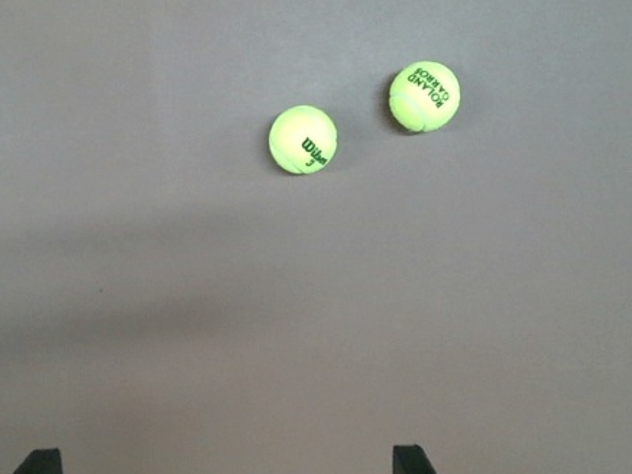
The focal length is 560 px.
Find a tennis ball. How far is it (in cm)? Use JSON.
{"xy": [424, 90], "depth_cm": 53.1}
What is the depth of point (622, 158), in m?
0.60
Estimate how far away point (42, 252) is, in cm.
62.7
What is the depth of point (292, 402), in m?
0.67
